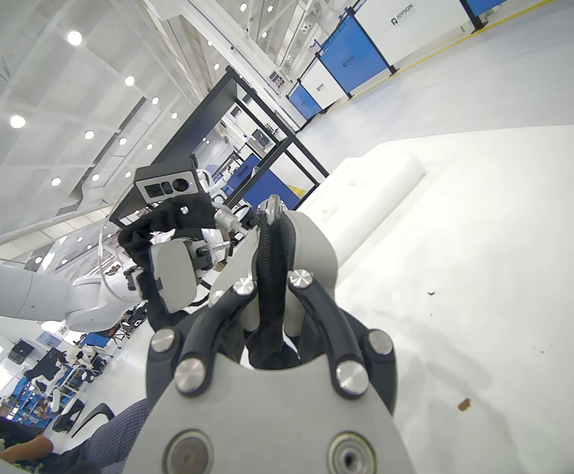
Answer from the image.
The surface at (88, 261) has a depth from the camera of 5.67 m.
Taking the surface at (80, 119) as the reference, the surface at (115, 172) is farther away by 1.51 m.
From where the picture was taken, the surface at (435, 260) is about 0.23 m away.
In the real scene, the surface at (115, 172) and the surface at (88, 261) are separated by 2.51 m, point to point.
